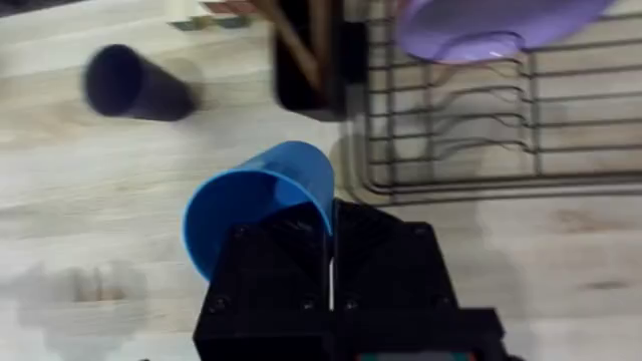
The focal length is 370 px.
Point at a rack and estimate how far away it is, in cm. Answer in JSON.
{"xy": [516, 126], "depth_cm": 40.3}
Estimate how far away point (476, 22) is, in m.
0.353
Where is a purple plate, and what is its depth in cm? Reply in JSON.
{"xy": [451, 30], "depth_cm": 36.4}
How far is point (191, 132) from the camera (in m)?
0.472
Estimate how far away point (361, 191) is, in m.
0.432
